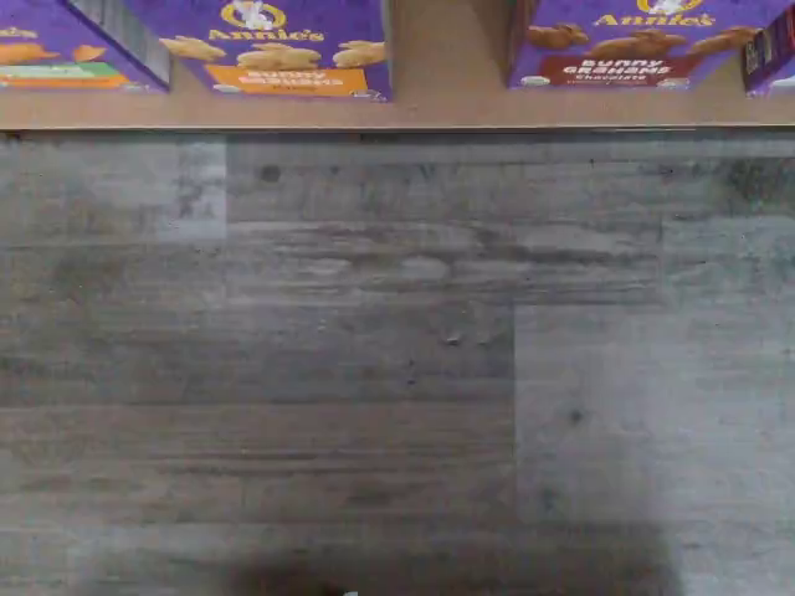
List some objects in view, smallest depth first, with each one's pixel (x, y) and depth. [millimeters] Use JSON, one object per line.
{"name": "purple snack box", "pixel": [337, 49], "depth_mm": 455}
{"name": "purple snack box", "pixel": [45, 44], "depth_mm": 462}
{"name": "purple snack box", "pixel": [564, 44], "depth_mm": 470}
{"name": "purple snack box", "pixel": [768, 62], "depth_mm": 530}

